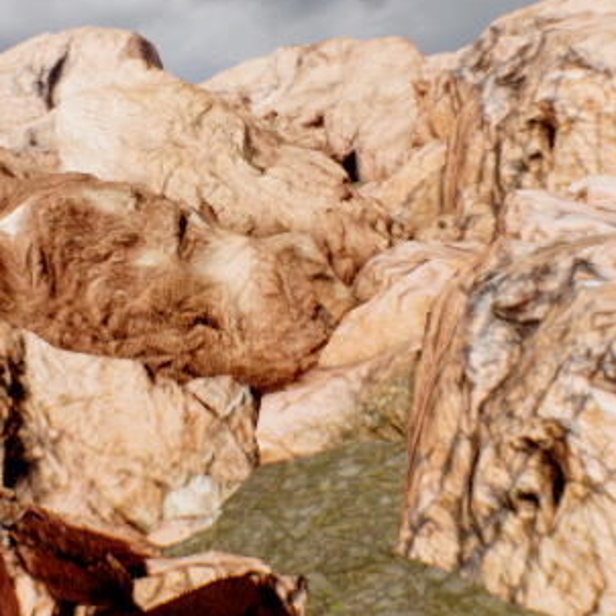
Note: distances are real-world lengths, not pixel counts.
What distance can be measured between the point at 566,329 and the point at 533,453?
9.97ft

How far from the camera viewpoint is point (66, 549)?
18838 millimetres

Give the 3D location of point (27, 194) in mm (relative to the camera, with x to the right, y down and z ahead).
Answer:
(-13463, -5396, 29366)

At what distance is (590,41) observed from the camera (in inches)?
1428

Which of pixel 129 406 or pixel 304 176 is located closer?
pixel 129 406

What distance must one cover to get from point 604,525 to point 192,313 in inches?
742

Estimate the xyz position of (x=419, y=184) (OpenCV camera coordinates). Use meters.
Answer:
(8.90, -10.39, 54.41)

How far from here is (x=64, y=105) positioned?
40276mm

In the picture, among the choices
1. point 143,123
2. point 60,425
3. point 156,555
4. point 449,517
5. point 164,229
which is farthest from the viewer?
point 143,123

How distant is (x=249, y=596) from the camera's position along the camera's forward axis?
18408mm

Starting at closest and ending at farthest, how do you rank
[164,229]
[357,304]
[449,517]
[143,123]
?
[449,517] < [164,229] < [357,304] < [143,123]

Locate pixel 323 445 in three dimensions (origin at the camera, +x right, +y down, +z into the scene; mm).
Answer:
(437, 5492, 28962)

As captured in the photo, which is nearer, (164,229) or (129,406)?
(129,406)

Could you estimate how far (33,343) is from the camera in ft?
92.4

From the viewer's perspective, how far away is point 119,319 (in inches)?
1137

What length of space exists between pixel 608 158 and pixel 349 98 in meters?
46.9

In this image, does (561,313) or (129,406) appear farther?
(129,406)

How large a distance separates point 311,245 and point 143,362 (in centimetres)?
1079

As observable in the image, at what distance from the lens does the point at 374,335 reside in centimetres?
3177

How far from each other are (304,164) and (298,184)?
3.34 m

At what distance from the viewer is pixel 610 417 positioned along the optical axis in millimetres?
15615

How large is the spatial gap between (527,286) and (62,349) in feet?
63.7

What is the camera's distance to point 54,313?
2807cm
